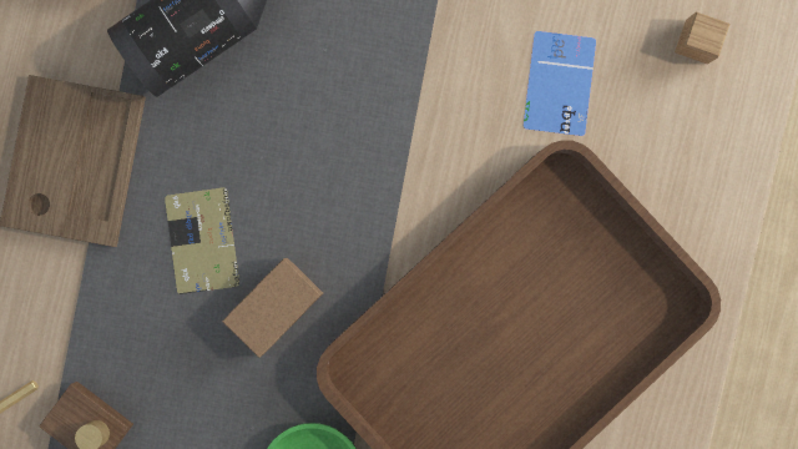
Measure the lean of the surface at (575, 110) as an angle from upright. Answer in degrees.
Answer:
90
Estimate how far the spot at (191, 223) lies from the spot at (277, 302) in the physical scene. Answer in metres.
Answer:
0.11
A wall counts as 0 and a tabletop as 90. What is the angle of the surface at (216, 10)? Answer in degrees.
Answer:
67
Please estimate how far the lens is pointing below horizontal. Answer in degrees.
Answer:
88
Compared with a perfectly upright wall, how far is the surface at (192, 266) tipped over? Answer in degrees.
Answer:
90
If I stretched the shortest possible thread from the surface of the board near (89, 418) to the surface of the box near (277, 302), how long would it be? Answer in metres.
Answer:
0.12
